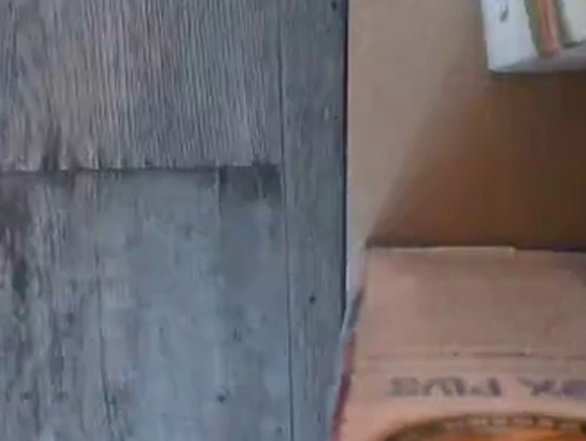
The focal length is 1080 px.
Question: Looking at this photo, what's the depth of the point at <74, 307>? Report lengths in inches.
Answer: 14.9 inches

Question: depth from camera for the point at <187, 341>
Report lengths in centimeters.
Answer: 37.6 centimeters

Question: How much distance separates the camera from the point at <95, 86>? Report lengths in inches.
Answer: 14.6 inches

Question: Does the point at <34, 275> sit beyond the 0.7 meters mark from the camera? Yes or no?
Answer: No

